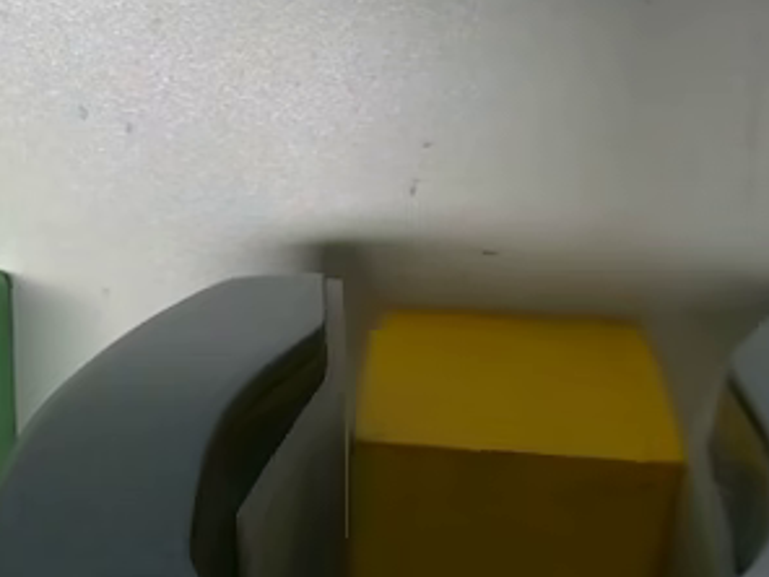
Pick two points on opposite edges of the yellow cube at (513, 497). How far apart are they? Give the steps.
Physical size ≈ 3.7 cm
Endpoints: (352, 497), (676, 497)
Size in the image = 676 − 352 = 324 px
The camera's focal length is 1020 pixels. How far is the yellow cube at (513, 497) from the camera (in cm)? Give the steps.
Depth = focal length × physical size ÷ size in the image = 1020 × 3.7 ÷ 324 = 11.6 cm
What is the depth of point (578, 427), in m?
0.119
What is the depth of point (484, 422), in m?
0.120
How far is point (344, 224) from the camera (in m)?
0.146
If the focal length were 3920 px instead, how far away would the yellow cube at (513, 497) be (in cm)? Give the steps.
Depth = focal length × physical size ÷ size in the image = 3920 × 3.7 ÷ 324 = 44.8 cm
